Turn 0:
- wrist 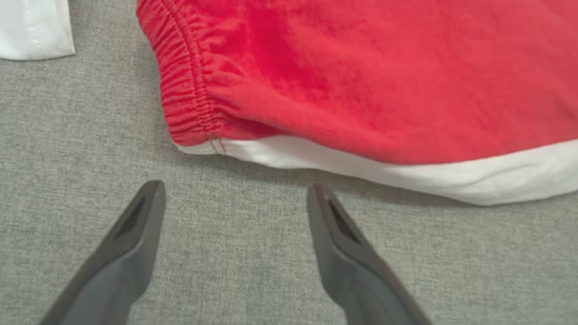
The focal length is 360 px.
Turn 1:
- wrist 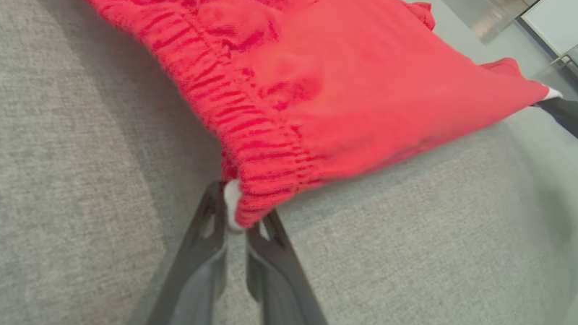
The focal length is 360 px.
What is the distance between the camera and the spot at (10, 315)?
~6.4 cm
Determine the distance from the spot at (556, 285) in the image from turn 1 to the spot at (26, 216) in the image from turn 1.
~29.9 cm
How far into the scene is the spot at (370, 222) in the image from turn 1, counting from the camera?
~15.2 cm
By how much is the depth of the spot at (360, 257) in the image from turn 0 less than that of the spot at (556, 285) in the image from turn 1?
17.3 cm
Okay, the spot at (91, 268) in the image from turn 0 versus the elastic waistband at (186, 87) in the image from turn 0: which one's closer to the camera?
the spot at (91, 268) in the image from turn 0
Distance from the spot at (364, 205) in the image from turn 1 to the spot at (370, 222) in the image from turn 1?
~0.8 cm
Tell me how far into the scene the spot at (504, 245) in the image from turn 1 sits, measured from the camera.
~21.9 cm
